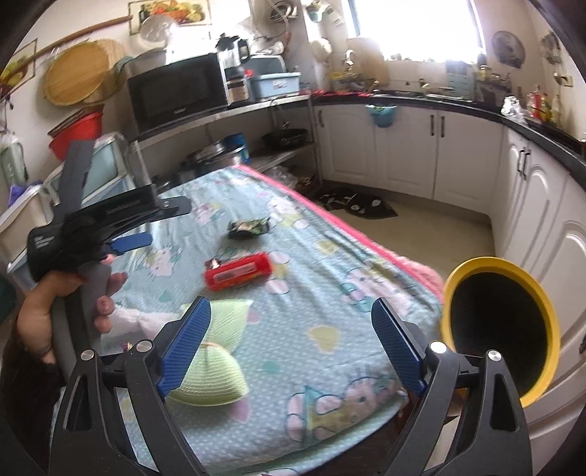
the spot at (359,263) depth estimate - 11.7 inches
the spot at (343,93) or the spot at (315,140) in front - The spot at (343,93)
the spot at (386,403)/the spot at (217,245) farther from lens - The spot at (217,245)
distant one of the spot at (292,262), the spot at (441,79) - The spot at (441,79)
